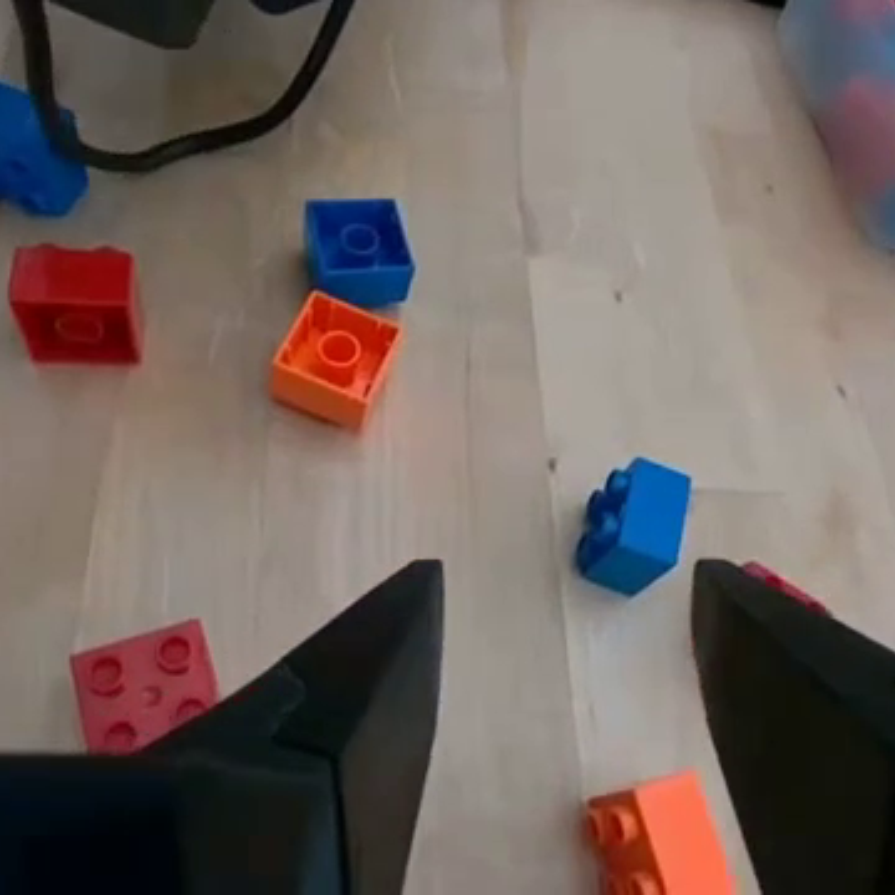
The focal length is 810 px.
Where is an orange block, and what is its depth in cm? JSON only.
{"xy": [341, 346], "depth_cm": 25.5}
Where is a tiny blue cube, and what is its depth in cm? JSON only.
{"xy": [356, 249], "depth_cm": 27.6}
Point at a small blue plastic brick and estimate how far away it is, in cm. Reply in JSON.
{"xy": [627, 550], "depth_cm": 23.8}
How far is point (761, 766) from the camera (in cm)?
8.3
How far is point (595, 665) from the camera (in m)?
0.25
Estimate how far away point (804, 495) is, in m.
0.30
